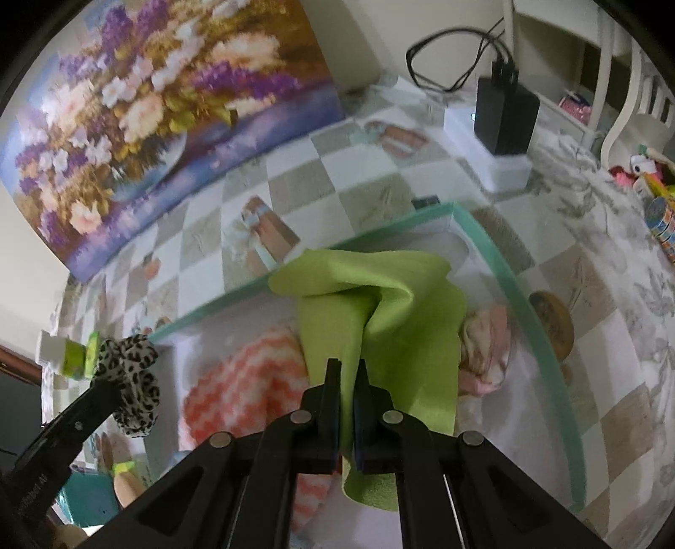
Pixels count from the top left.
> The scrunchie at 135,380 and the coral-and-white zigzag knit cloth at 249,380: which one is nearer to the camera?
The scrunchie
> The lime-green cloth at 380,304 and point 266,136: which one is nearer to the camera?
The lime-green cloth at 380,304
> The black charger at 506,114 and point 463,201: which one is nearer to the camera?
The black charger at 506,114
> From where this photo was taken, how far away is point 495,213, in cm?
18.3 cm
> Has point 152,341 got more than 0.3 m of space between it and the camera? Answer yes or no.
No
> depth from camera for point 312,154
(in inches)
10.3 in
